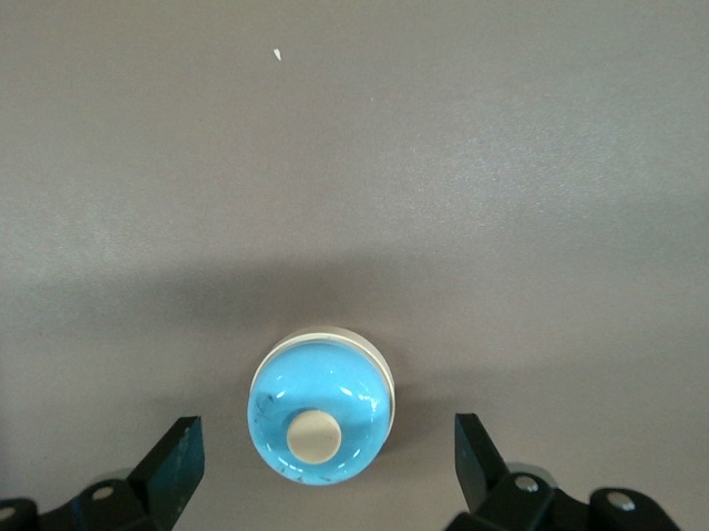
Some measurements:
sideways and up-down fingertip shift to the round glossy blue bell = 0.003 m left and 0.009 m up
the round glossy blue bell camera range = 0.162 m
